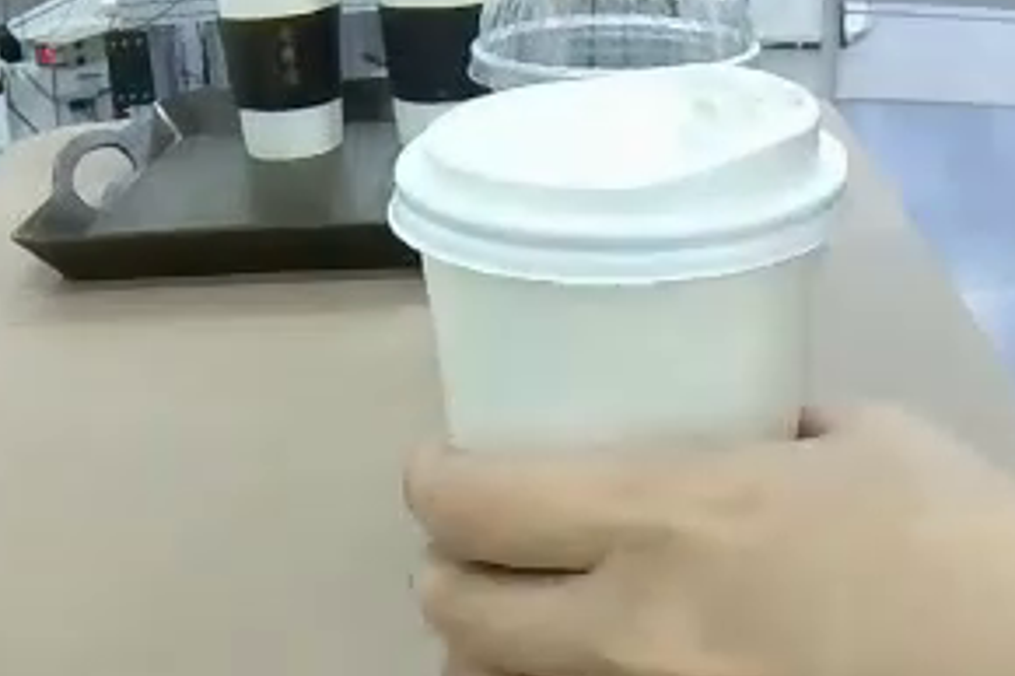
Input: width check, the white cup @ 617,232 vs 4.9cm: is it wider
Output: yep
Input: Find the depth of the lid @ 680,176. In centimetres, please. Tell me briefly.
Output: It's 20.6cm away.
